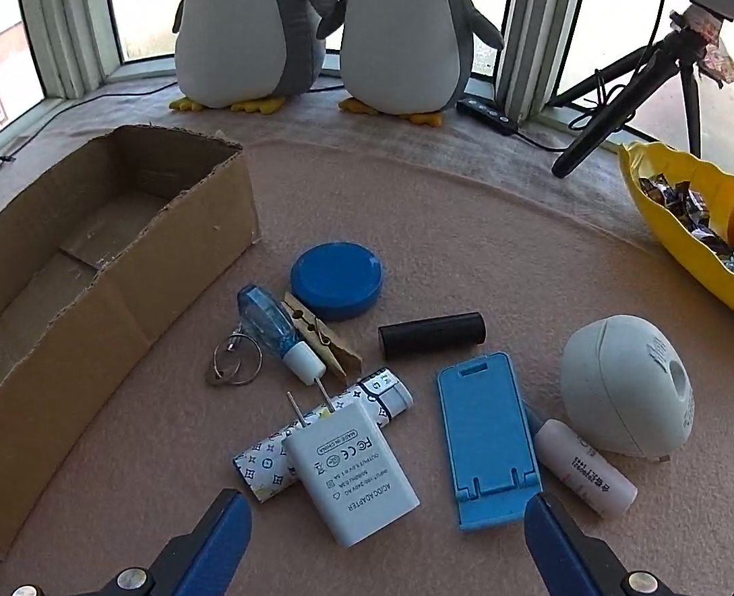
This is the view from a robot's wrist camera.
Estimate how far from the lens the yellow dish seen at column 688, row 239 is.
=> It's 21.3 centimeters away.
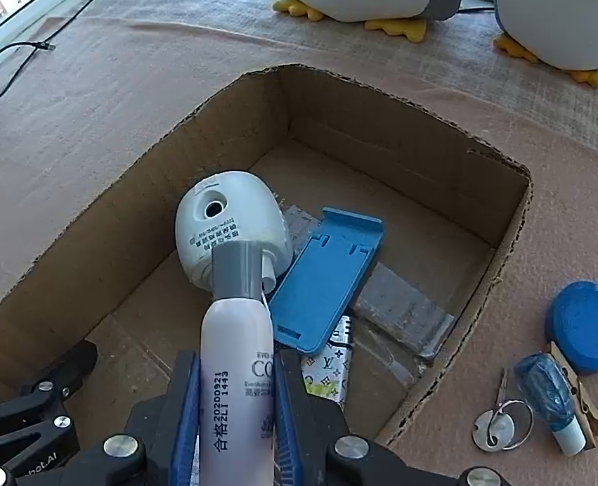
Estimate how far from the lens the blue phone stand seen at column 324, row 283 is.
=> It's 21.1 centimeters away.
